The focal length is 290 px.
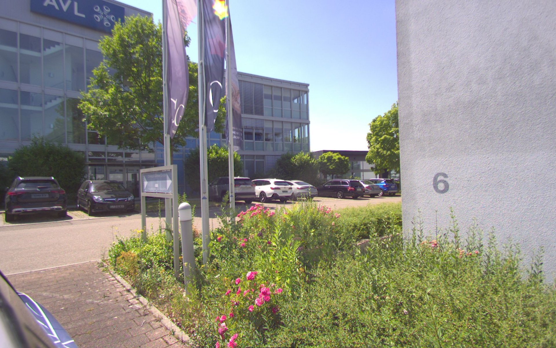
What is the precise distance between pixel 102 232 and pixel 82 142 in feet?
64.5

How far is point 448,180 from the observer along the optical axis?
17.8ft

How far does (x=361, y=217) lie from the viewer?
348 inches

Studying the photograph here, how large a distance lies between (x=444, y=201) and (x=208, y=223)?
25.9 ft

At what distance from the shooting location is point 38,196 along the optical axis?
35.4 ft

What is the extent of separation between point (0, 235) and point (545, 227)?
12708mm

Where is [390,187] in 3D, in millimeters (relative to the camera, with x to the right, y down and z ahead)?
(10117, 1212, 24935)

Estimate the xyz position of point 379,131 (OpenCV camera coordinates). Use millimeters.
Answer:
(10302, -3887, 28107)

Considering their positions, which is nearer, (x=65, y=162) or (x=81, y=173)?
(x=65, y=162)

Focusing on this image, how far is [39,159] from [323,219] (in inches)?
633

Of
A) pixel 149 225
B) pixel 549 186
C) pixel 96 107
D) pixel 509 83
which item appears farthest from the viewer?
pixel 96 107

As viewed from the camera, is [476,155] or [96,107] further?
[96,107]

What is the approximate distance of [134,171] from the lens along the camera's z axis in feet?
88.5

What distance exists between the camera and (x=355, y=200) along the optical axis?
21.5 meters

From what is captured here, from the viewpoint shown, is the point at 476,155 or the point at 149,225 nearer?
the point at 476,155

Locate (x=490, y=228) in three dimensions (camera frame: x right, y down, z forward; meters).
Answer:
(3.74, 0.93, 4.98)

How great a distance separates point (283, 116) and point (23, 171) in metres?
22.3

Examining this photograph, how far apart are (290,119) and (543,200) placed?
27.9 meters

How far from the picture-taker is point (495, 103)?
4.87 m

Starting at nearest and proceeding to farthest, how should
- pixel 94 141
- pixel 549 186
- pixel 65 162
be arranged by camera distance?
1. pixel 549 186
2. pixel 65 162
3. pixel 94 141

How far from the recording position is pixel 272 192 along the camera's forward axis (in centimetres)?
1781

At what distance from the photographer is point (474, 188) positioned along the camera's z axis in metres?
5.15

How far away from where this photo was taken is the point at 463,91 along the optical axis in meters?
5.28
